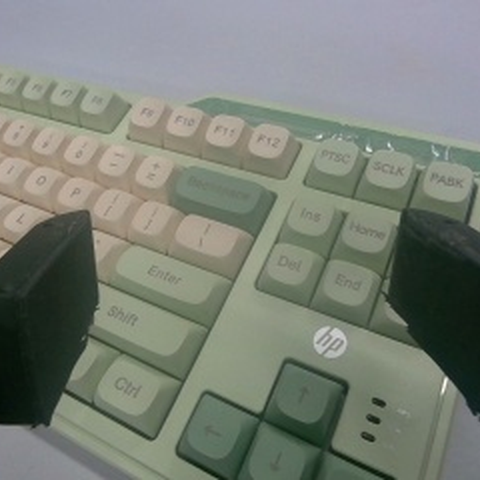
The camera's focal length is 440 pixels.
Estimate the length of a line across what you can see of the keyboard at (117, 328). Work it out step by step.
True size ≈ 13.8 cm
Opposite edges: (94, 453), (161, 99)
Size in pixels = √((161 - 94)² + (453 - 99)²) = 360 px
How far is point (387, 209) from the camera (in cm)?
15.3
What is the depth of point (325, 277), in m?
0.138
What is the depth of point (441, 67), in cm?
23.6
